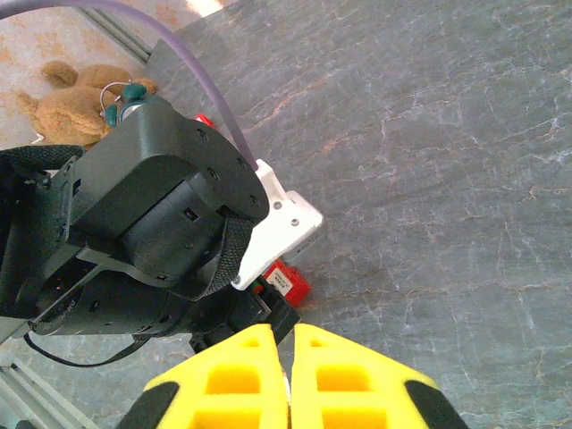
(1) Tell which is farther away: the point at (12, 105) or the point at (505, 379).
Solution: The farther one is the point at (12, 105).
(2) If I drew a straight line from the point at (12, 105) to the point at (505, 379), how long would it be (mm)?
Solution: Looks like 841 mm.
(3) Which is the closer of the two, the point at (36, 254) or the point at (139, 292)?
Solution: The nearer one is the point at (36, 254).
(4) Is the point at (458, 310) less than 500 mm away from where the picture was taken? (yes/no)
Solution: yes
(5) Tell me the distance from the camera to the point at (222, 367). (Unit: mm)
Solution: The camera is 70 mm from the point at (222, 367).
